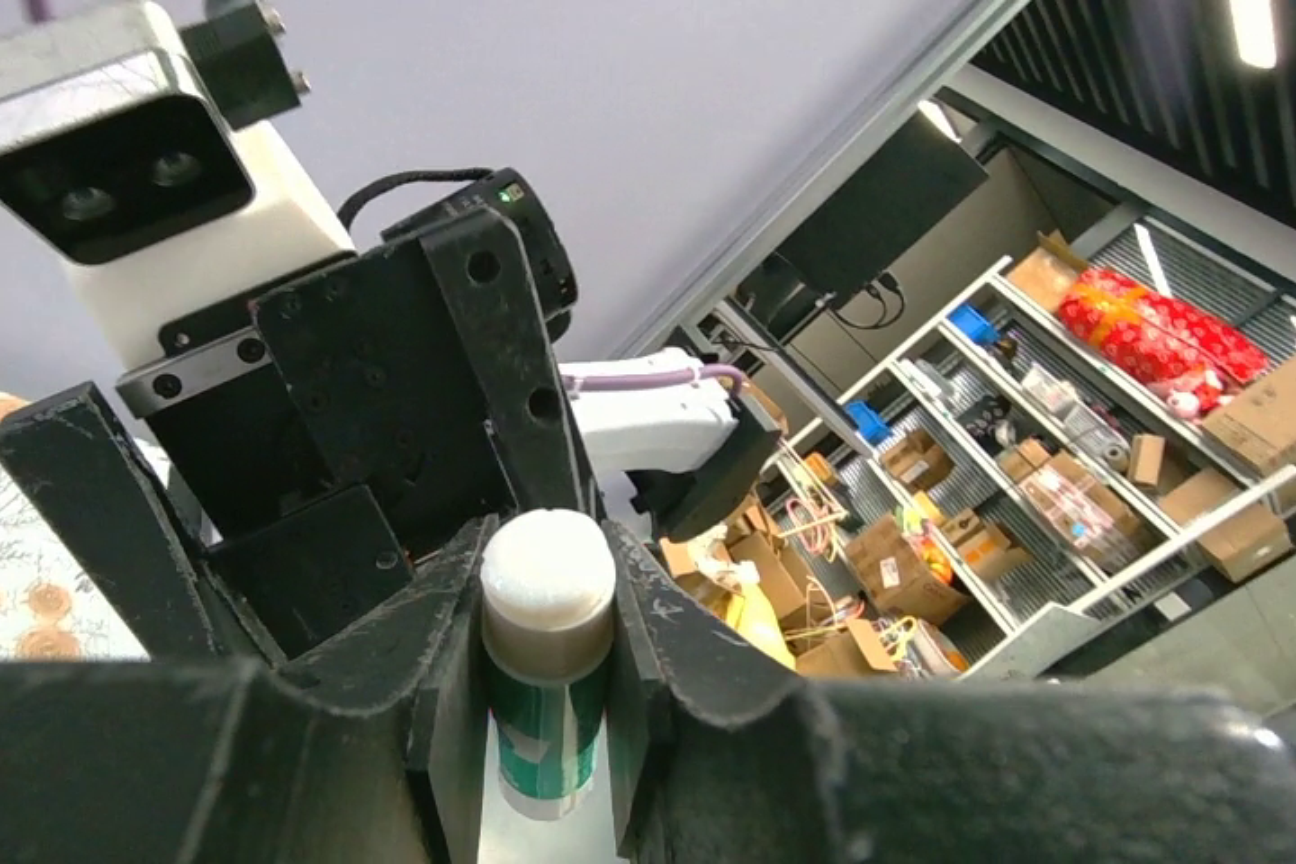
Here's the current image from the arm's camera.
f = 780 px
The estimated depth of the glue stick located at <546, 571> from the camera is 3.9 inches.
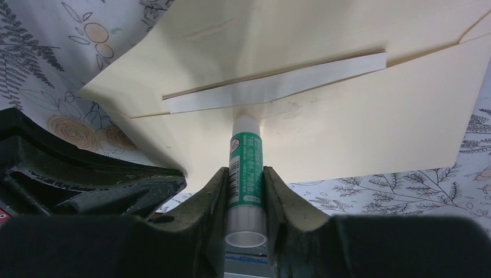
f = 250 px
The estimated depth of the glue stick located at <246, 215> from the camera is 4.4 inches.
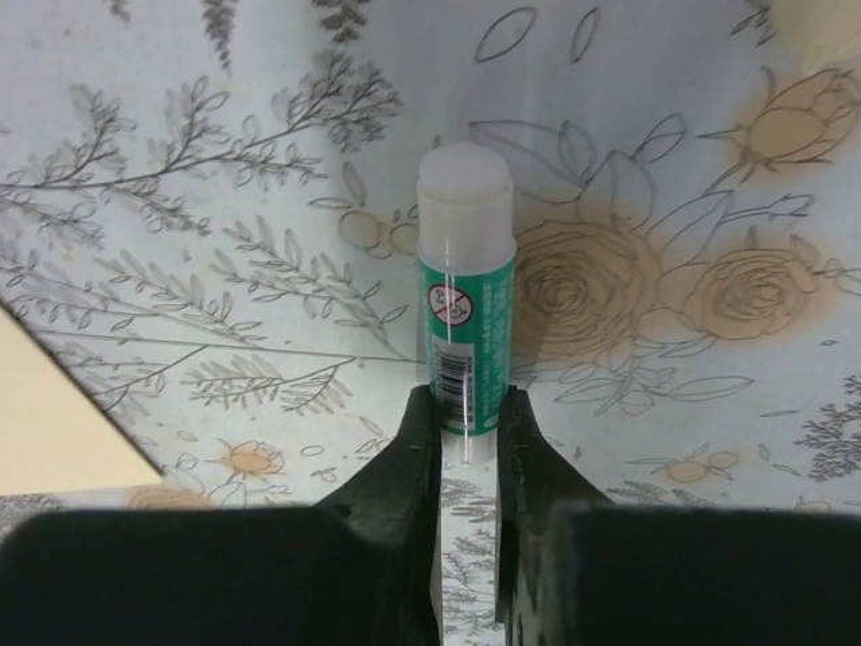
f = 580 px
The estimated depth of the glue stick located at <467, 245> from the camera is 4.0 inches.
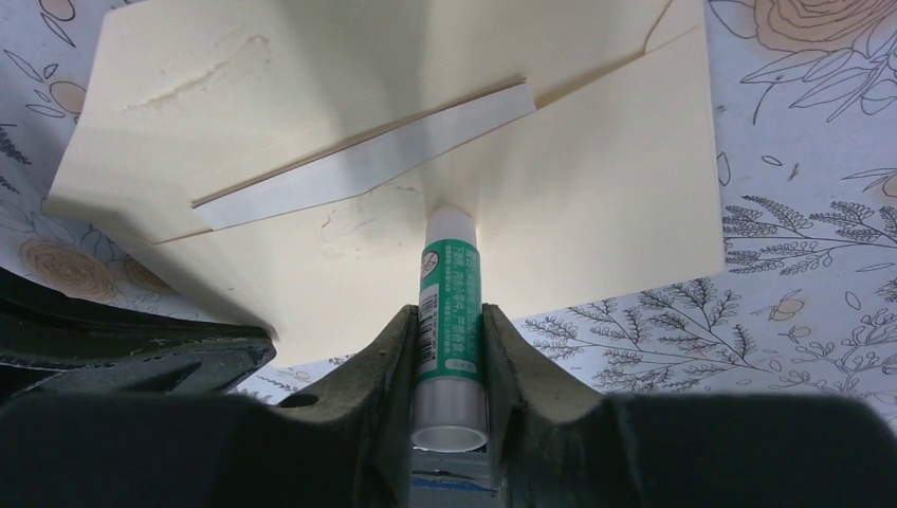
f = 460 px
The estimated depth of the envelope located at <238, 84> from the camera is 5.3 inches.
